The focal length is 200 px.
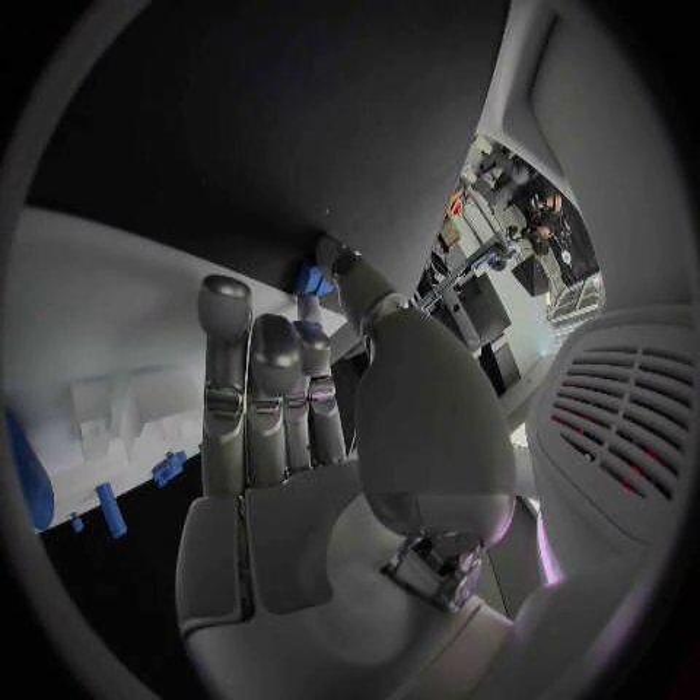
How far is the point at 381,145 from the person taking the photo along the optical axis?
0.231ft

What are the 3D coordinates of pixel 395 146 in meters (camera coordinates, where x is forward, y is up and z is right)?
(0.075, 0.080, 0.025)

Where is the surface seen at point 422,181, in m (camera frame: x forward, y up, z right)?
(0.113, 0.095, 0.054)

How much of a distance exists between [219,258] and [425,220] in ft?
0.612

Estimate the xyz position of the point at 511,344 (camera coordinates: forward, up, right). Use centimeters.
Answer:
(212.2, 4.8, 227.8)

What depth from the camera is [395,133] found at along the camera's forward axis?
0.068 meters

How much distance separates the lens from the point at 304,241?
0.313 ft

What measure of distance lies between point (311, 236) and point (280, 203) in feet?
0.098

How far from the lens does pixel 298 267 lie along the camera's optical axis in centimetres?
11.0

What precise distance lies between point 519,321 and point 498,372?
0.648 m

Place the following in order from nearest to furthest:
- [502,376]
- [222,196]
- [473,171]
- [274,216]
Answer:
[222,196], [274,216], [473,171], [502,376]

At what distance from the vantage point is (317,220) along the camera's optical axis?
3.52 inches

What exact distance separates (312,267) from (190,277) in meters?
0.066

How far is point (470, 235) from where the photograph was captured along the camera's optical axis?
212.5 cm

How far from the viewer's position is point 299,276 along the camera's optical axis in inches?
4.56

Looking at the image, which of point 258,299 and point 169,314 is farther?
point 258,299

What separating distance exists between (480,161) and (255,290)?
2.571m

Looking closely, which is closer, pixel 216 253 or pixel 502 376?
pixel 216 253

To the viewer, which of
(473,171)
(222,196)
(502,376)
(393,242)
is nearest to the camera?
(222,196)

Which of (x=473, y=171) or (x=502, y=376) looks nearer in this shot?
(x=473, y=171)

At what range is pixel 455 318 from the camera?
99.6 cm

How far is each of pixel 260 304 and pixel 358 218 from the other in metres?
0.073

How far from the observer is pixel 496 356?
7.233ft
